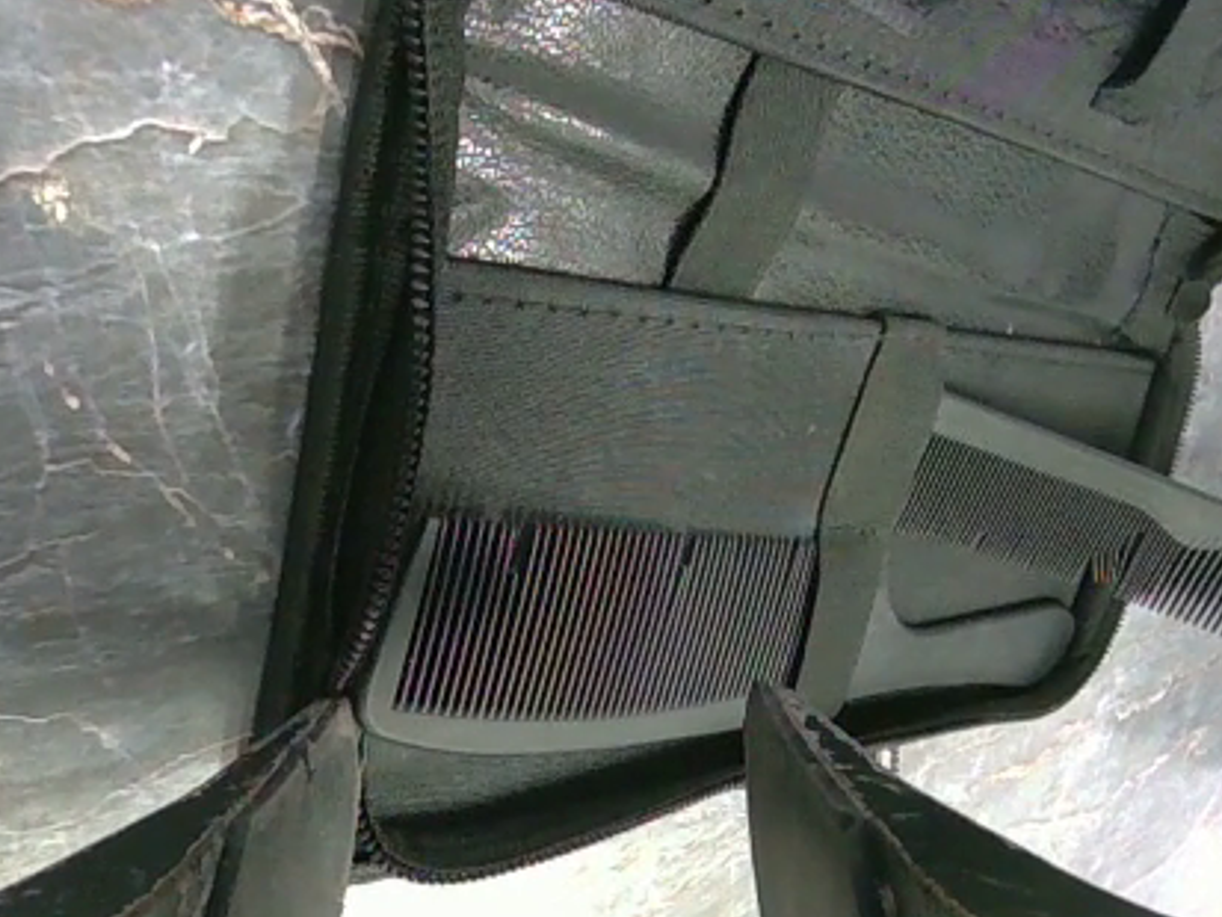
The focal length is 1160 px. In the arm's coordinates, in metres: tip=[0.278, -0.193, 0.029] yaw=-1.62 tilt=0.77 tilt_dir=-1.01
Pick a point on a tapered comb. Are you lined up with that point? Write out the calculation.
Tapered comb: pixel (1048, 507)
Where the gripper would land if it went straight down: (490, 678)
Offset right in the image: about 0.146 m
Offset up in the image: about -0.016 m (as if seen from straight overhead; perspective puts the point's pixel above the landing spot)
Image right, in the arm's axes = (cos(yaw), sin(yaw)) = (cos(-1.62), sin(-1.62)) = (-0.049, -0.999)
Image up, in the arm's axes = (-sin(yaw), cos(yaw)) = (0.999, -0.049)
Move = offset right * image right + offset up * image up = 0.146 * (-0.049, -0.999) + (-0.016) * (0.999, -0.049) = (-0.023, -0.145) m
Goal = tip + move = (0.278, -0.193) + (-0.023, -0.145) = (0.255, -0.338) m
Distance to move = sqrt((-0.023)^2 + (-0.145)^2) = 0.147 m
Lined up (within 0.02 m)? 0.147 >= 0.02, so no
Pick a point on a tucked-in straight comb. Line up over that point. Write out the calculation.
Tucked-in straight comb: pixel (605, 625)
Where the gripper would land if it went straight down: (490, 678)
Offset right in the image: about 0.021 m
Offset up in the image: about 0.000 m
Image right, in the arm's axes = (cos(yaw), sin(yaw)) = (cos(-1.62), sin(-1.62)) = (-0.049, -0.999)
Image up, in the arm's axes = (-sin(yaw), cos(yaw)) = (0.999, -0.049)
Move = offset right * image right + offset up * image up = 0.021 * (-0.049, -0.999) + 0.000 * (0.999, -0.049) = (-0.001, -0.021) m
Goal = tip + move = (0.278, -0.193) + (-0.001, -0.021) = (0.277, -0.214) m
Distance to move = sqrt((-0.001)^2 + (-0.021)^2) = 0.021 m
Lined up before moving (within 0.02 m)? 0.021 >= 0.02, so no
